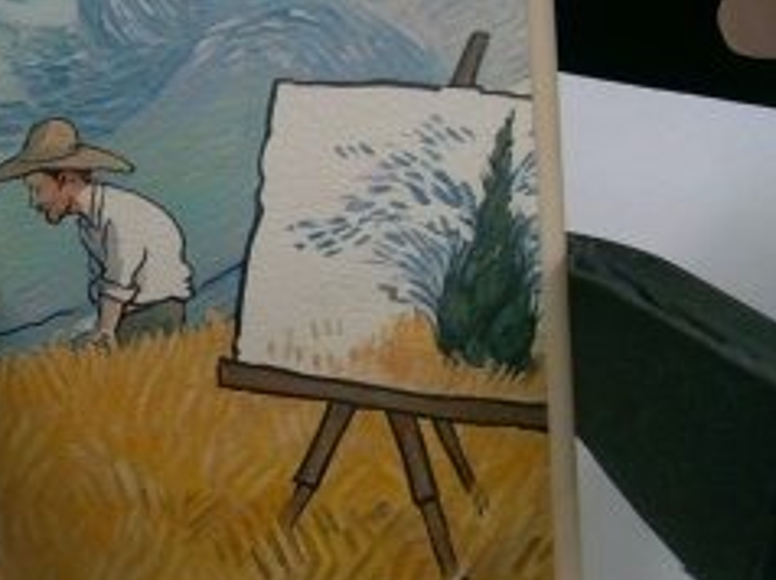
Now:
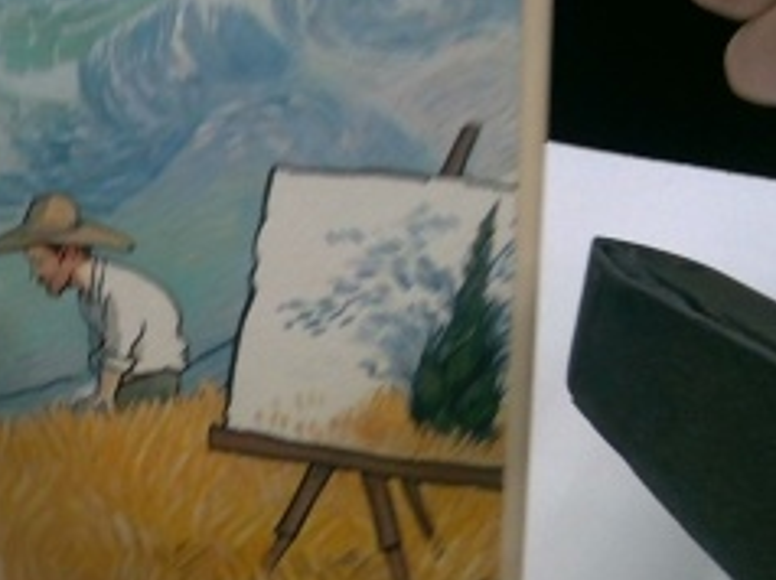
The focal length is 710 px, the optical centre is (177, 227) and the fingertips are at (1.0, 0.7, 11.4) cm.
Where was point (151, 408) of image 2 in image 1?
[155, 341]
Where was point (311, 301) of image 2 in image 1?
[322, 220]
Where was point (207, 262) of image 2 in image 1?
[211, 181]
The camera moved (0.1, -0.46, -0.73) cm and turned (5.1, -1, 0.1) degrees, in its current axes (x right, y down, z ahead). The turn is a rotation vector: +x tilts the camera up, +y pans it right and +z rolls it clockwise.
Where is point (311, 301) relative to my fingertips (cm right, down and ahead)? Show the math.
Same point in image 1: (322, 220)
Lens distortion: small
With the camera's turn undone = (322, 220) rotated by (-5.1, 1, -0.1) degrees = (335, 283)
Shift in x = 335 - 311 = 24 px
Pixels from centre = 335 - 177 = 158 px
Depth = (focal length * move right - pixels from centre * move ahead) / shift = (710 * 0.1 - 158 * (-0.73)) / 24 = (71 - (-115.34)) / 24 = 186.34 / 24 = 7.8 cm
Right of the camera = (x - centre x) * depth / focal length = (311 - 177) * 7.8 / 710 = 1.5 cm
Down from the camera = (y - centre y) * depth / focal length = (301 - 227) * 7.8 / 710 = 0.8 cm
Offset = (right, down, depth) - fingertips = (1.5, 0.8, 7.8) - (1.0, 0.7, 11.4) = (0.5, 0.1, -3.6) cm
Between the fingers? maybe
